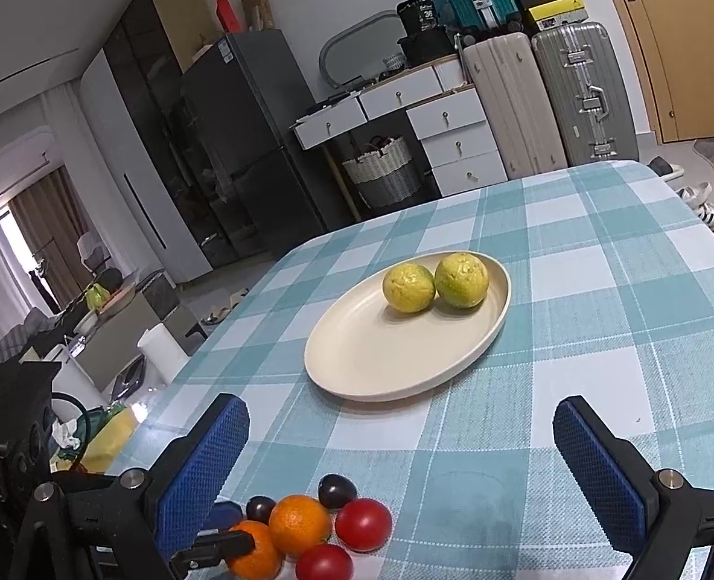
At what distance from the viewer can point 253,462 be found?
0.285m

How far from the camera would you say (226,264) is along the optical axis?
3.008 meters

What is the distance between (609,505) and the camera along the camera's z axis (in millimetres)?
62

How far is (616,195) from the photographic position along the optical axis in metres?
0.372

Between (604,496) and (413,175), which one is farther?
(413,175)

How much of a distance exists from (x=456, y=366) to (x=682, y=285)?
20.3 cm

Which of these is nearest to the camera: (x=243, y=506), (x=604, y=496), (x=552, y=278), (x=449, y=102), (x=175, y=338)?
(x=604, y=496)

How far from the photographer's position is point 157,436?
0.394m

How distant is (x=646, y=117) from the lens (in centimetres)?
146.5

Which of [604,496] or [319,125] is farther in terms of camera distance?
[319,125]

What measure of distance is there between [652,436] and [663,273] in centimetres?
16.4

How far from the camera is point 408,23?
1411mm

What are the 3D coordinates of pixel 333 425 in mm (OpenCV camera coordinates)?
(-20, 108, 283)

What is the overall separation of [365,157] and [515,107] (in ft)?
2.554

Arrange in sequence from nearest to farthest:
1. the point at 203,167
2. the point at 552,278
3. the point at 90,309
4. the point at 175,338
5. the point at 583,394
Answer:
the point at 583,394 < the point at 552,278 < the point at 90,309 < the point at 175,338 < the point at 203,167

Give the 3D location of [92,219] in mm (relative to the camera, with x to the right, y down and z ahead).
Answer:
(-2563, -672, 2847)

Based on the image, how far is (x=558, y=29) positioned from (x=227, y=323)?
164.2 cm

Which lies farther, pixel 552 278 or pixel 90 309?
pixel 90 309

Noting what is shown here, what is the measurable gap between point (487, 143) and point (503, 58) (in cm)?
42.0

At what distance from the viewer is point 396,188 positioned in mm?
1880

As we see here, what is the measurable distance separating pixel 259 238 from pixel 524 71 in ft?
6.785

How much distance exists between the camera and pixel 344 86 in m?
2.064

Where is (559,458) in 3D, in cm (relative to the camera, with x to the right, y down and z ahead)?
(11.2, 9.6, 17.1)
